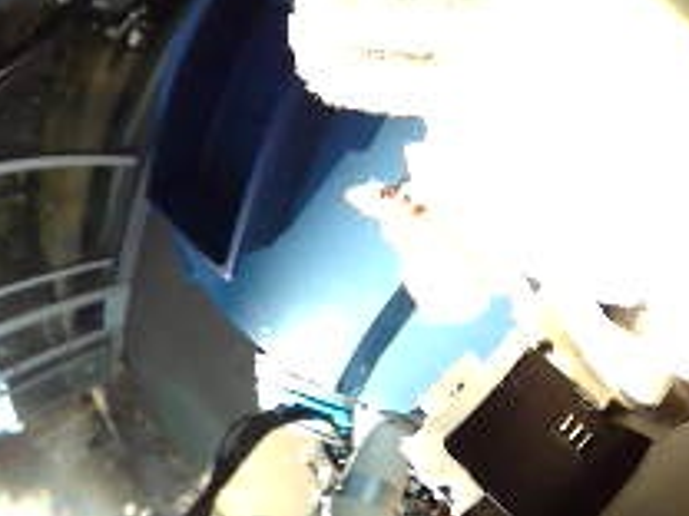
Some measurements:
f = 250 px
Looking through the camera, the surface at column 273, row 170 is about 24.6 cm away.
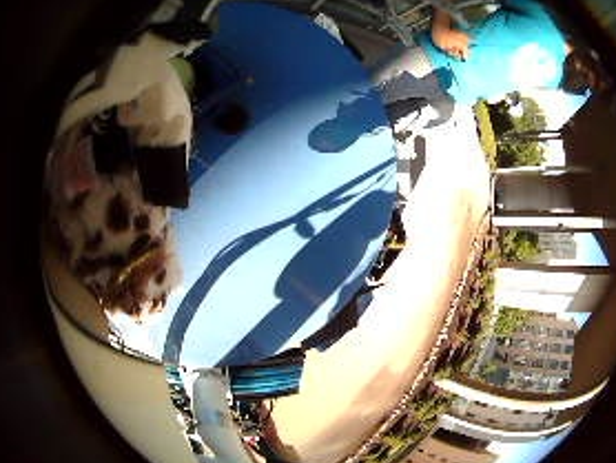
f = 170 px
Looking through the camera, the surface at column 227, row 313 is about 31.5 cm away.
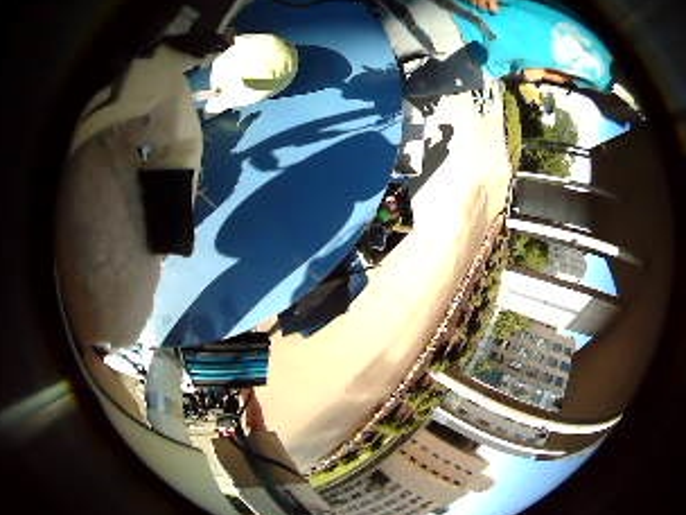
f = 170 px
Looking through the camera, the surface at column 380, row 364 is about 245.9 cm away.
